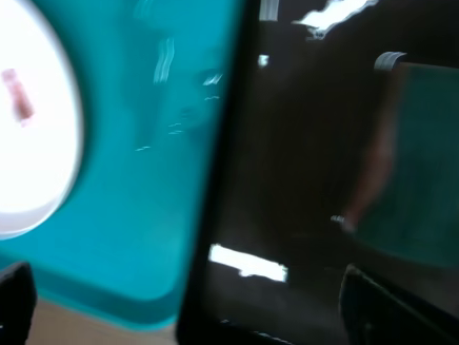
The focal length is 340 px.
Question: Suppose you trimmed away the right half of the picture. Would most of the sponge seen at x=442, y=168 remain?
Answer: No.

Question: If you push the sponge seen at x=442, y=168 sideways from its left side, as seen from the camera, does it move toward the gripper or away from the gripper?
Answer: Away from the gripper.

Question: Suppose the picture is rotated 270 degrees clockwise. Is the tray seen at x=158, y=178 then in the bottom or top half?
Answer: Bottom.

